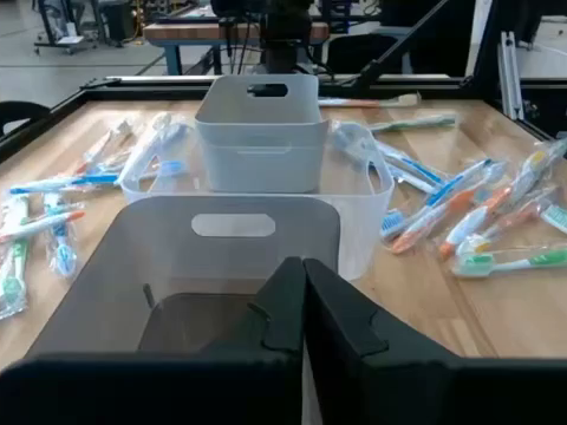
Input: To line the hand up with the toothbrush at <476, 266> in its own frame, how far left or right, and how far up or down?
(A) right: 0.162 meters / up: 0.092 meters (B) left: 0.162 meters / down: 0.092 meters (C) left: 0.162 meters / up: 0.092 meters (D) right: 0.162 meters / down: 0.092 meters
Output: D
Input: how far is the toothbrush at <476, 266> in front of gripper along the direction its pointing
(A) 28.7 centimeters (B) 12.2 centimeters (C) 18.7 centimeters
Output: C
